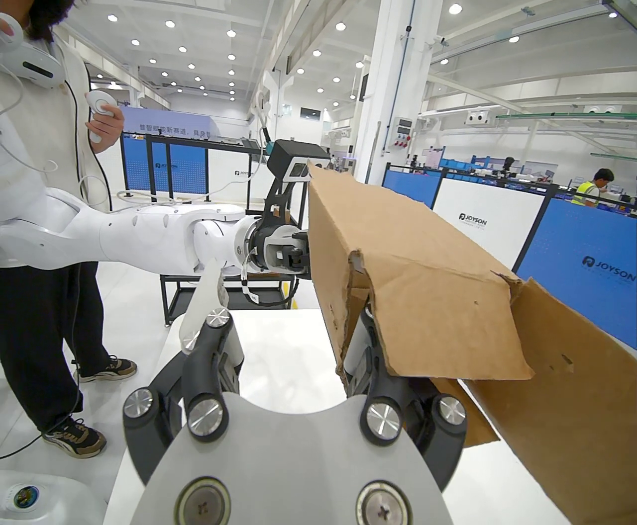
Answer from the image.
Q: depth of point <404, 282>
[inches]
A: Looking through the camera, point <404, 282> is about 3.3 in away.
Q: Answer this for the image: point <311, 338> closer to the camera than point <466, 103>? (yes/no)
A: Yes
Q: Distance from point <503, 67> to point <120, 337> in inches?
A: A straight line from point <120, 337> to point <503, 67> would be 261.7 in long.
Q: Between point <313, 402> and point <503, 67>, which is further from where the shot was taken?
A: Of point <503, 67> and point <313, 402>, the one sitting further away is point <503, 67>.
